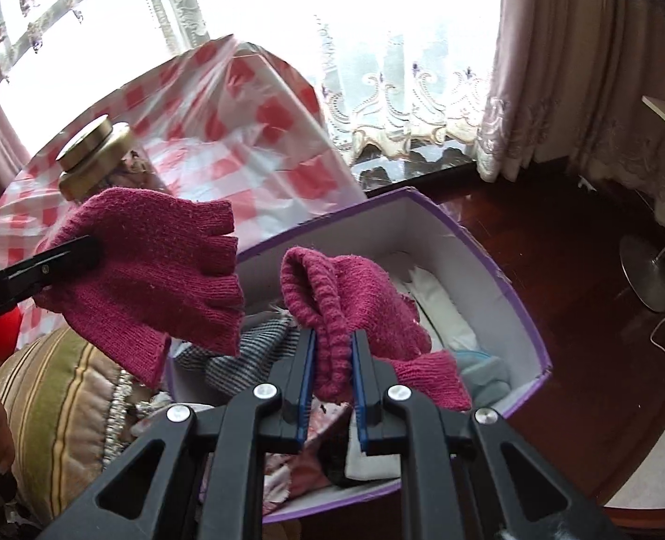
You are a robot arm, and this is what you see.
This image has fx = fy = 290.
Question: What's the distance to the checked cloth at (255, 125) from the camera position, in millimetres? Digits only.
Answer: 359

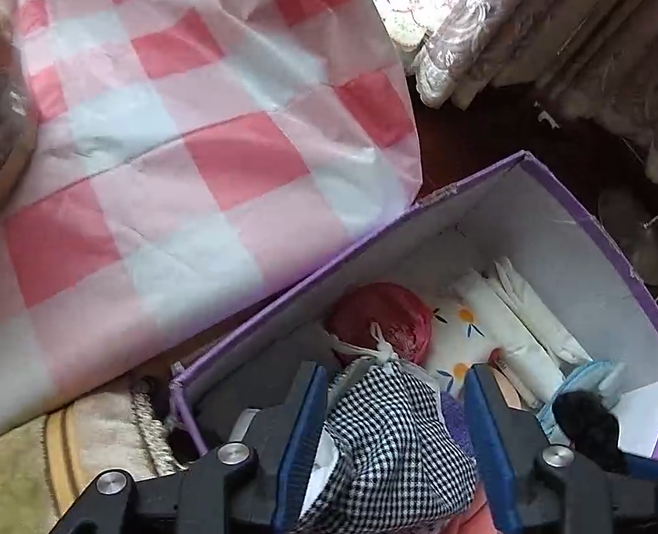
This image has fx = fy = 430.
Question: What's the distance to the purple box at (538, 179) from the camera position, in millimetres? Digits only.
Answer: 296

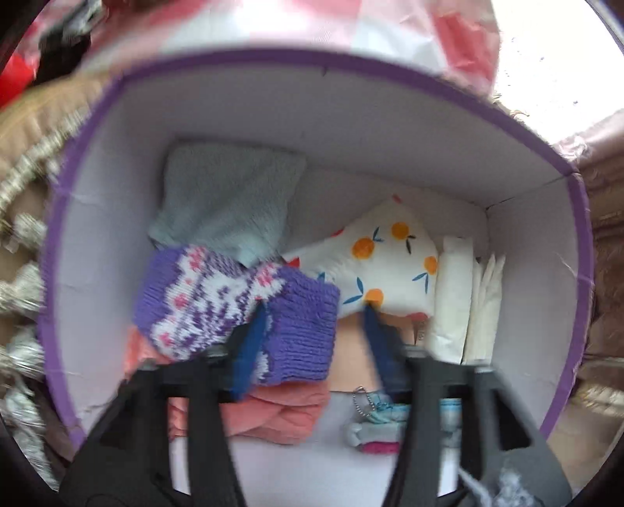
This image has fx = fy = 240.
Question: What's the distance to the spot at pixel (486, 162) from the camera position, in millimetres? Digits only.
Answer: 138

